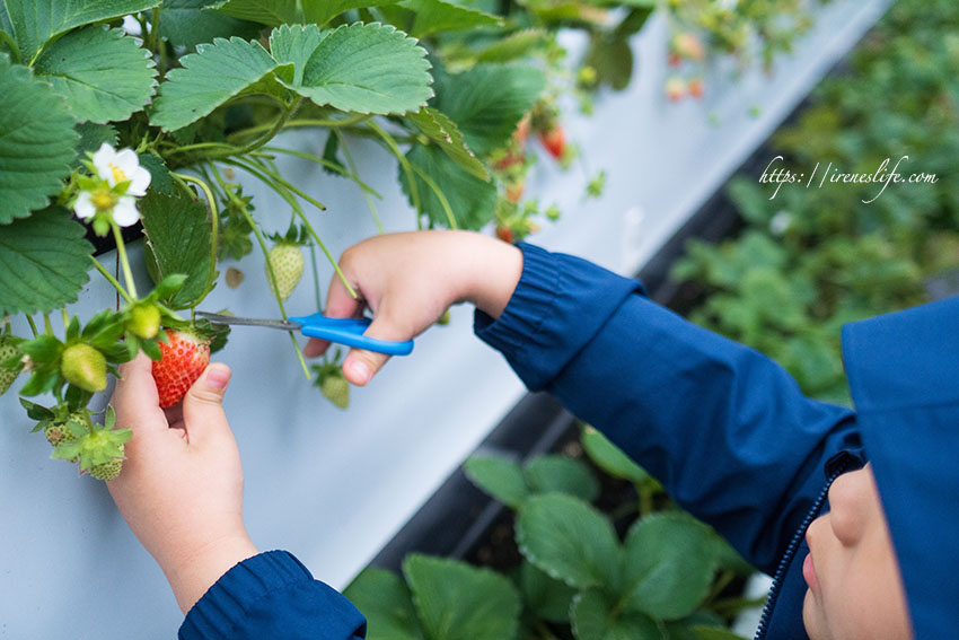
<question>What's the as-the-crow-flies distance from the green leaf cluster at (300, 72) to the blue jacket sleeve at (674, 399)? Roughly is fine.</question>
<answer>About 33cm</answer>
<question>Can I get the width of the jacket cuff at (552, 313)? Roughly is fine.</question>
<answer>About 8cm</answer>
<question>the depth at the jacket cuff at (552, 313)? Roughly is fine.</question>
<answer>About 74cm</answer>
